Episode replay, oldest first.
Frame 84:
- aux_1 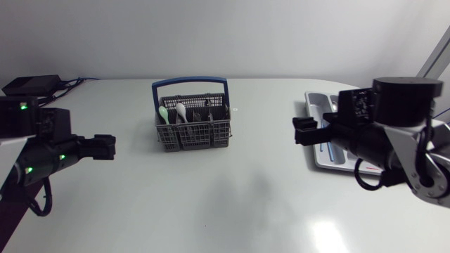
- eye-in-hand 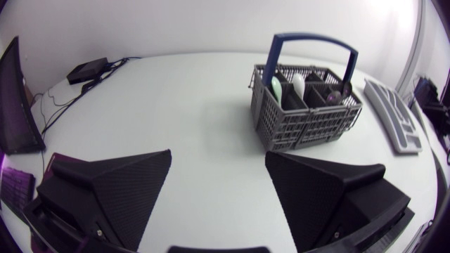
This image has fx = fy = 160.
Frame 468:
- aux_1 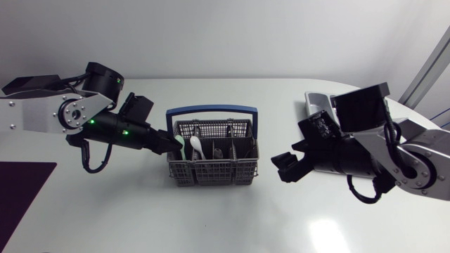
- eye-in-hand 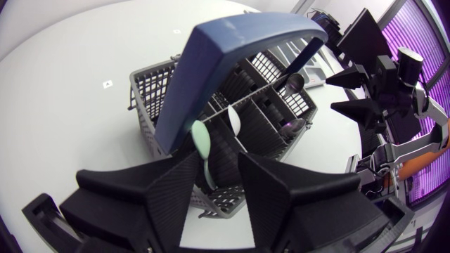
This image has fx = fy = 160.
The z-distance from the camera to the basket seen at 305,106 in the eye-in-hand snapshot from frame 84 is 0.237 m.
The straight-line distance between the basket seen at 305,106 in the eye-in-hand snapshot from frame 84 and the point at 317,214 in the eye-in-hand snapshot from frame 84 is 0.223 m.
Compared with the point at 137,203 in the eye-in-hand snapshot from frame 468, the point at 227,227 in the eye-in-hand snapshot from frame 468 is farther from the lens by 0.158 m.
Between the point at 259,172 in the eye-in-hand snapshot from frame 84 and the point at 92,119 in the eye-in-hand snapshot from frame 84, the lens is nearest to the point at 259,172 in the eye-in-hand snapshot from frame 84.
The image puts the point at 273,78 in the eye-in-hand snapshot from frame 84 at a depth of 0.256 m.
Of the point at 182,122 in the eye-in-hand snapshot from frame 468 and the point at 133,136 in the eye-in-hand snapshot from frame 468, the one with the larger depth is the point at 133,136 in the eye-in-hand snapshot from frame 468.
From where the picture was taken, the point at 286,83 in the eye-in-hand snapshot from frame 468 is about 0.236 m away.
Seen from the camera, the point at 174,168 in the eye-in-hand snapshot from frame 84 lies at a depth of 0.280 m.
